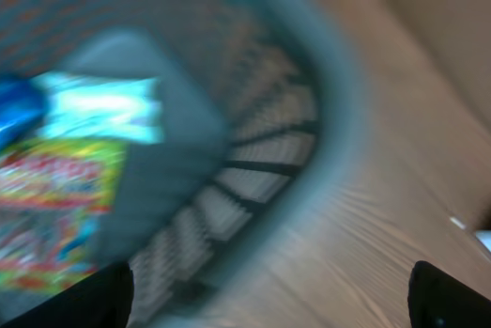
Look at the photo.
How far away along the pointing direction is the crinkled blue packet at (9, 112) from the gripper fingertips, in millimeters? 238mm.
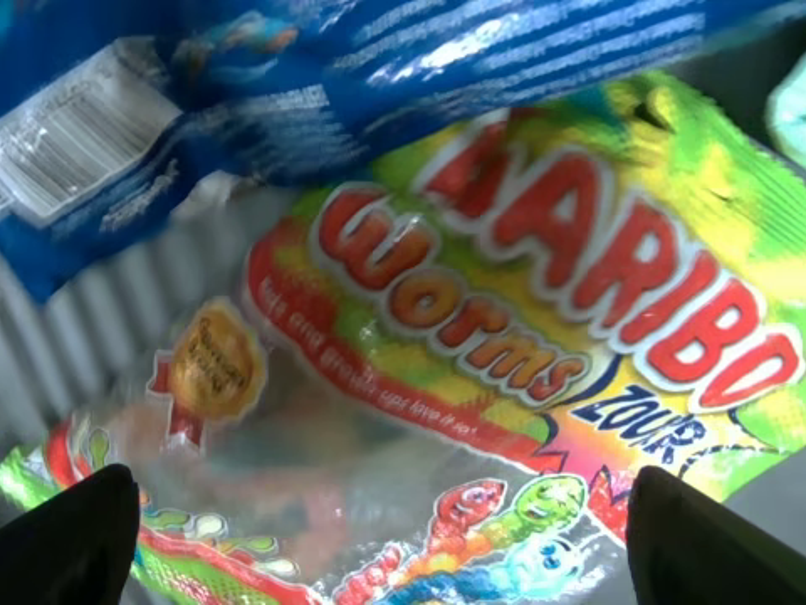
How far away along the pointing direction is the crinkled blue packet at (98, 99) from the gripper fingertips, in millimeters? 24mm.
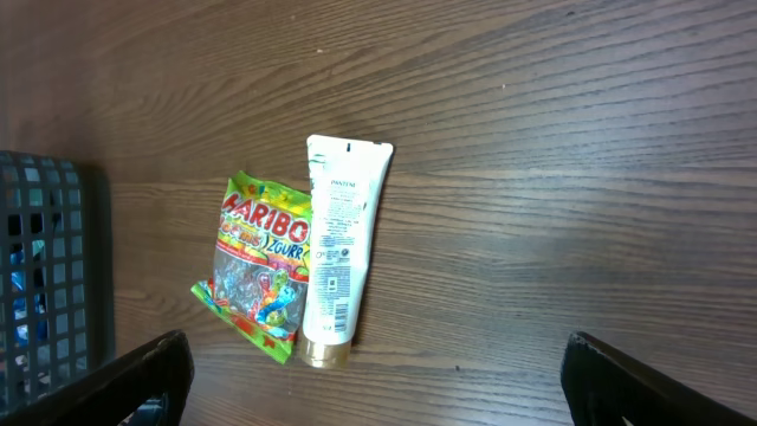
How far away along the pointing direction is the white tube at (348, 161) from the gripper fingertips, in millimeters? 263mm.
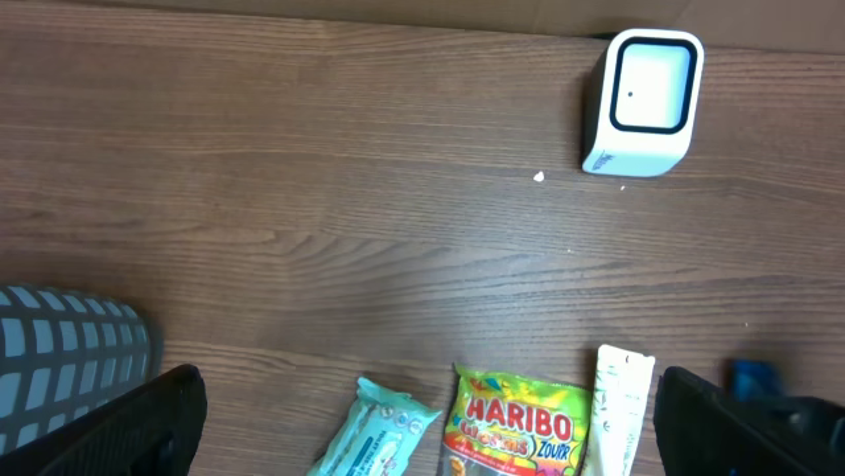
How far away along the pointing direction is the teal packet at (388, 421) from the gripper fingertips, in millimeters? 208mm.
